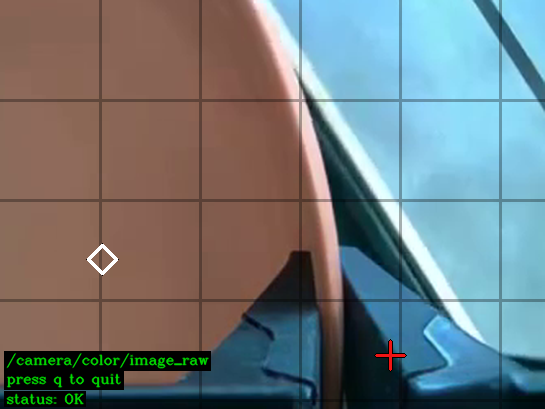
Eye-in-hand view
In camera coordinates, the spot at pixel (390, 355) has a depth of 2.6 inches.
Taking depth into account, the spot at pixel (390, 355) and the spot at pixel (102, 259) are 4.2 inches apart.
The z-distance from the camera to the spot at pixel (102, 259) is 6.0 inches.
